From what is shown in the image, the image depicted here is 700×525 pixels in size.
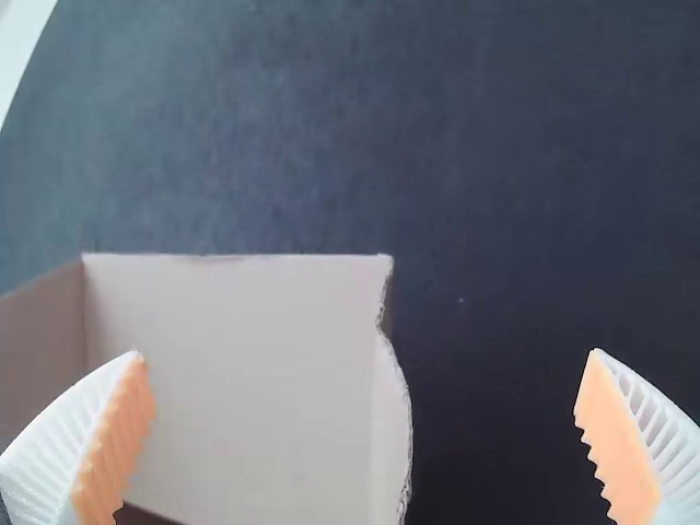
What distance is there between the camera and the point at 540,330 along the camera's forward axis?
0.983 feet

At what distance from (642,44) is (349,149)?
0.689ft

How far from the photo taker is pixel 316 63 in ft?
1.366

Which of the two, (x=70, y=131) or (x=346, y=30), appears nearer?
(x=346, y=30)

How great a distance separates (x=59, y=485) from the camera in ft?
0.283

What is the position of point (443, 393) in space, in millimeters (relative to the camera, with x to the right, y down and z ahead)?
(45, 62, 311)

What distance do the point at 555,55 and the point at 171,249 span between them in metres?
0.297

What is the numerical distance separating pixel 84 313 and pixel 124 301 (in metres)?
0.030

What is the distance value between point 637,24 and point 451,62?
135mm

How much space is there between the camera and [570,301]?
0.976 ft

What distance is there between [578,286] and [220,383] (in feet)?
0.611

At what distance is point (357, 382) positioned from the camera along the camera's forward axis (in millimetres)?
206

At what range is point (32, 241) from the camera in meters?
0.504

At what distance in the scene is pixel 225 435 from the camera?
0.757 feet

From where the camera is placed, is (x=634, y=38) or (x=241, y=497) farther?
(x=634, y=38)

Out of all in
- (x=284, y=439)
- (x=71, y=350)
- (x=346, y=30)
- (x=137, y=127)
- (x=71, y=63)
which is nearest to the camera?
(x=284, y=439)

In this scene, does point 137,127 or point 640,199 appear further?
point 137,127

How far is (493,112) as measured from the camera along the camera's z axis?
34.8 centimetres

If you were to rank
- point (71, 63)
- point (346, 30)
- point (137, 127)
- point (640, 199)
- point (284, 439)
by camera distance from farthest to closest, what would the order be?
point (71, 63) > point (137, 127) > point (346, 30) > point (640, 199) > point (284, 439)

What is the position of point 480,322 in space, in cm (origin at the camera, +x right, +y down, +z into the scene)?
(6.5, 2.5, 31.4)

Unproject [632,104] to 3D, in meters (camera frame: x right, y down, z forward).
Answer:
(0.164, -0.103, 0.312)

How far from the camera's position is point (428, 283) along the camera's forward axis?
0.332 meters

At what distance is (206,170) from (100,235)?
0.378 feet
